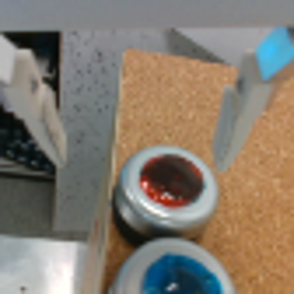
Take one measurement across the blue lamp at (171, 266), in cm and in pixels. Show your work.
Real span ≈ 5.4 cm
Edges: (124, 266), (222, 266)
Span in pixels = 222 - 124 = 98 px
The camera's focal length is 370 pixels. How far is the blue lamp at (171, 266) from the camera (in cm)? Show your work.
Depth = focal length * real span / span in pixels = 370 * 5.4 / 98 = 20.4 cm
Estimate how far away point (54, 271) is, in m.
0.653
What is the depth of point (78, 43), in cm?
107.4
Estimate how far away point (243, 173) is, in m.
0.310
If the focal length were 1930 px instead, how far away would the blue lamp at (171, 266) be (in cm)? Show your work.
Depth = focal length * real span / span in pixels = 1930 * 5.4 / 98 = 106.3 cm
